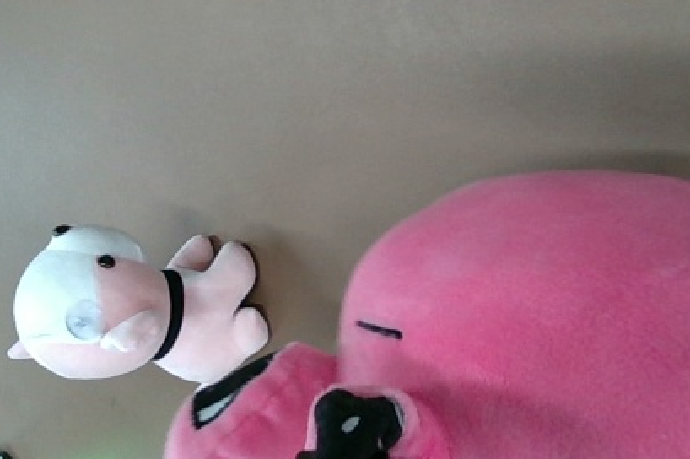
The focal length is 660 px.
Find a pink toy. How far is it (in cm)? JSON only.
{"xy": [98, 314], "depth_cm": 43.9}
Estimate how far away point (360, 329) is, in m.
0.213
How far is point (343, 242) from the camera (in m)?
0.476
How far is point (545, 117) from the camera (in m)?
0.356
